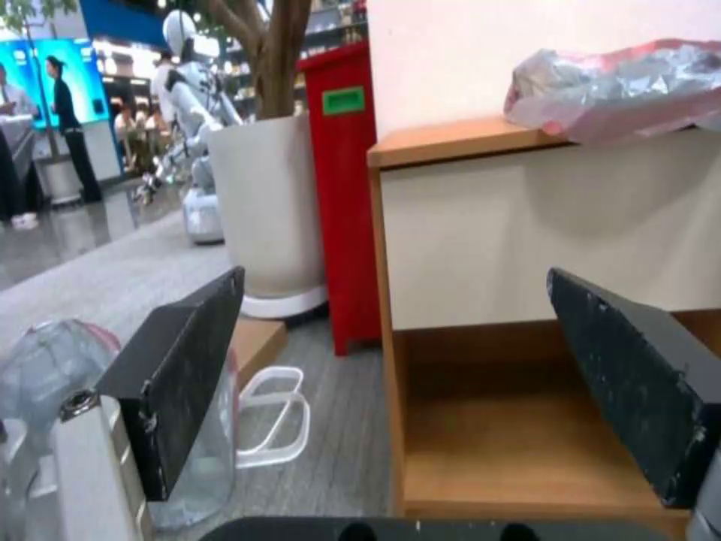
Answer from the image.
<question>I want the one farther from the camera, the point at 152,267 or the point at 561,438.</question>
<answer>The more distant is the point at 152,267.</answer>
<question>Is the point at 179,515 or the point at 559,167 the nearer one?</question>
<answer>Going with the point at 559,167.</answer>
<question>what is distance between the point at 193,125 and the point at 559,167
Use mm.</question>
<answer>Roughly 2153 mm in a straight line.</answer>
